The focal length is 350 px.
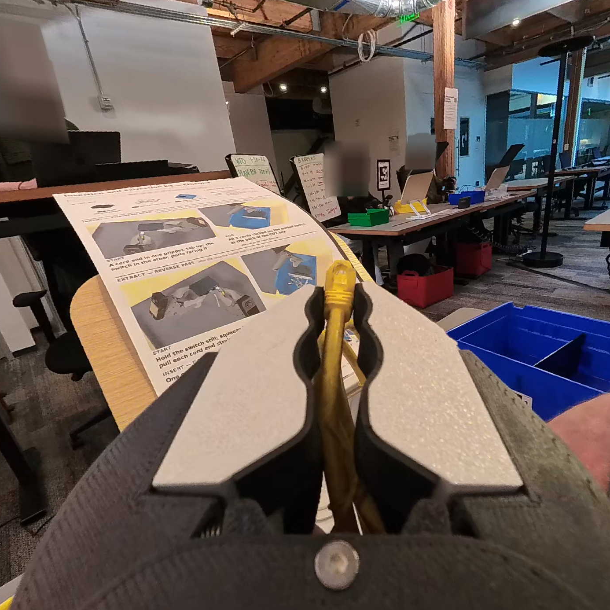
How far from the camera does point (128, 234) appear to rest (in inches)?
17.04

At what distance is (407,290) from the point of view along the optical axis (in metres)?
2.96

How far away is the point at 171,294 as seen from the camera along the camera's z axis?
38.9 cm

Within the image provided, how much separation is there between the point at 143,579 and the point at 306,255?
0.44 m

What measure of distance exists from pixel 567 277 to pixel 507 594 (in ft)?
12.59

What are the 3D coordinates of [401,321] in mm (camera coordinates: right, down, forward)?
(29, 5, 103)

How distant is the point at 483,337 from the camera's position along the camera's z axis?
0.66 meters

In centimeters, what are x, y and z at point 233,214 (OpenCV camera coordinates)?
(-9.4, -12.3, 50.3)

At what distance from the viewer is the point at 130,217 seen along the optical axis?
46.8 centimetres

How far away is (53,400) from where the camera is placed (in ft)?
7.97

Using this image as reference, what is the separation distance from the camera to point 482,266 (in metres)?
3.40

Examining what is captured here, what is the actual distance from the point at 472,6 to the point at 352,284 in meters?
5.40

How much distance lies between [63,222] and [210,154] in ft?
12.04

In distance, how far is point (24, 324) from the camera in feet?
10.93

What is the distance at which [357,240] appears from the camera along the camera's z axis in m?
3.06

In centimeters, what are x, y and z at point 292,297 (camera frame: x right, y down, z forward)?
(-0.3, -0.2, 11.8)

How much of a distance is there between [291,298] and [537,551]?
0.291 feet
